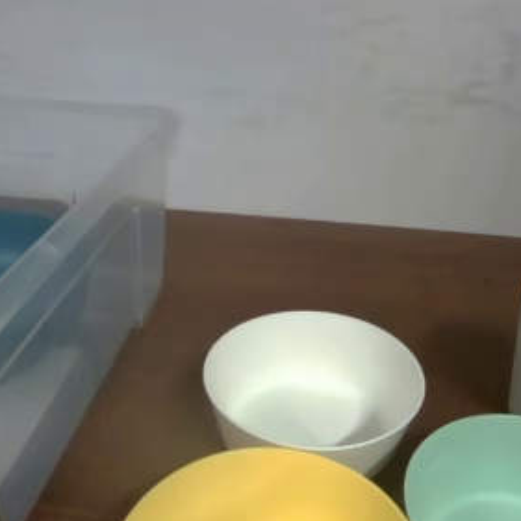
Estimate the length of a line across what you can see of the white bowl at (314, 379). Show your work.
Physical size ≈ 11.7 cm
Edges: (204, 365), (419, 407)
Size in pixels = √((419 − 204)² + (407 − 365)²) = 219 px
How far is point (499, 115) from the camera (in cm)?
55.4
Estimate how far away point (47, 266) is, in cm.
24.3
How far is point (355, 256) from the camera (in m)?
0.556
